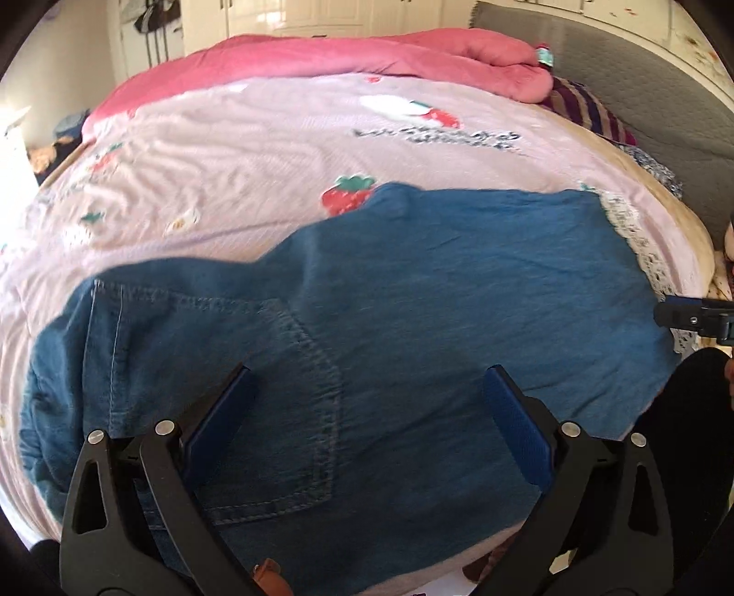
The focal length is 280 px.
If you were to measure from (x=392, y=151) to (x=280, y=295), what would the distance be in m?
0.23

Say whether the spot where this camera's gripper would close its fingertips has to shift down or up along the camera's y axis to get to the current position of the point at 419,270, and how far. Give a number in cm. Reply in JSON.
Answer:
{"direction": "up", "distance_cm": 4.8}

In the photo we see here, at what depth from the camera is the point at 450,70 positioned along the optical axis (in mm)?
583

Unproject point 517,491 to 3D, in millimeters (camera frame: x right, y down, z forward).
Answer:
(67, 88, 88)

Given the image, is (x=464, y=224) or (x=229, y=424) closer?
(x=229, y=424)

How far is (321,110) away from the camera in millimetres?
362

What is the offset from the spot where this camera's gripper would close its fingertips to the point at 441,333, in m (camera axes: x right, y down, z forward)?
(0.037, -0.015, 0.005)

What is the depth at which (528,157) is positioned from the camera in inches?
12.16

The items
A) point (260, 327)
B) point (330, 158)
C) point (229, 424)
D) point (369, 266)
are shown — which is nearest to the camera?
point (229, 424)

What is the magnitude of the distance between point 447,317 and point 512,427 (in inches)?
2.76

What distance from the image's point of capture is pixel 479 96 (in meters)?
0.50

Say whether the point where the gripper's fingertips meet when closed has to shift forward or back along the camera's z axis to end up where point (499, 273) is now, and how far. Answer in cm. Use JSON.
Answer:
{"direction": "forward", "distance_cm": 3.6}

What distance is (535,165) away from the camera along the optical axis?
11.67 inches

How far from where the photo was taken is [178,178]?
24.9 cm

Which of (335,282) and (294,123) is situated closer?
(335,282)

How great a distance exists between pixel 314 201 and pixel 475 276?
0.14 m

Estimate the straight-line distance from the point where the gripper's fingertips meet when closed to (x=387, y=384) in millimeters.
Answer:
17

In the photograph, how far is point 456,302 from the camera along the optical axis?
0.488 ft

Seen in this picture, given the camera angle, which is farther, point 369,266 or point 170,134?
point 170,134

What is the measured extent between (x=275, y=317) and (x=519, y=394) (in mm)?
110

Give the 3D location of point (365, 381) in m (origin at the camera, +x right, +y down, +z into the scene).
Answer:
(0.000, 0.038, 0.117)

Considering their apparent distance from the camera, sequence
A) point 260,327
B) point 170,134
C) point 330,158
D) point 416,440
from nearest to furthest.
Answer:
point 416,440 < point 260,327 < point 330,158 < point 170,134

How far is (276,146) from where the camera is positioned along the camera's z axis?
0.940ft

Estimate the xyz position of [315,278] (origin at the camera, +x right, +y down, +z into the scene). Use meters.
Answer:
(-0.027, -0.008, 0.147)

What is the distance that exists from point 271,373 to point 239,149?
28.9 centimetres

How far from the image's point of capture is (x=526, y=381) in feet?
0.41

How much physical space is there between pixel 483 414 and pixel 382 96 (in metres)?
0.50
